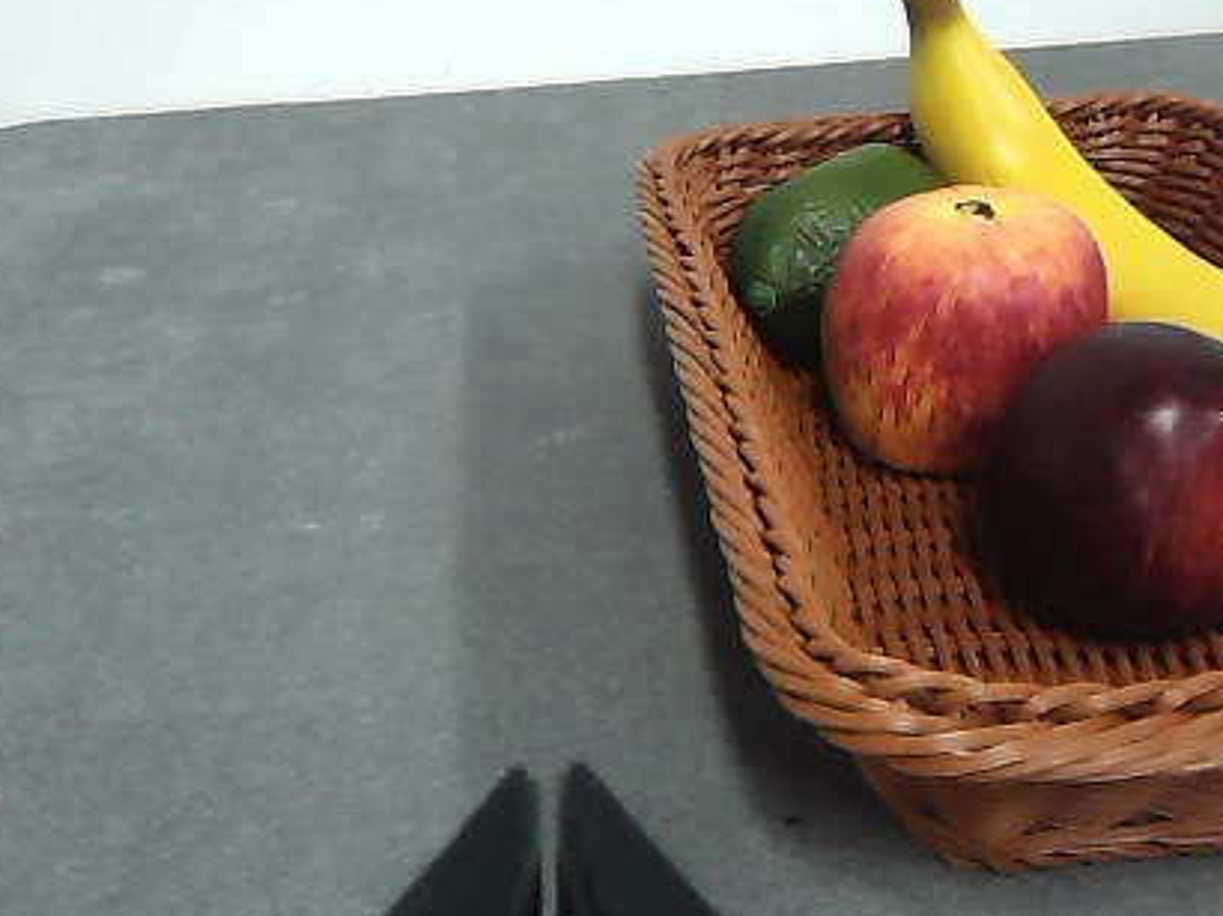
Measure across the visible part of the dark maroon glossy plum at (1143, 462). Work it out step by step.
True size ≈ 6.7 cm
Opposite edges: (1086, 633), (1187, 331)
Size in the image = sqrt((1187 - 1086)^2 + (633 - 331)^2) = 318 px
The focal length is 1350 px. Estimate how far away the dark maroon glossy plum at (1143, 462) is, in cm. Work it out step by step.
Depth = focal length * true size / size in the image = 1350 * 6.7 / 318 = 28.4 cm
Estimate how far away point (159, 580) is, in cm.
35.4
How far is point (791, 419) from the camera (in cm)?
37.6
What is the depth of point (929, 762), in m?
0.211
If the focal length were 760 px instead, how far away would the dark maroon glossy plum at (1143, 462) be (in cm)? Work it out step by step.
Depth = focal length * true size / size in the image = 760 * 6.7 / 318 = 16.0 cm
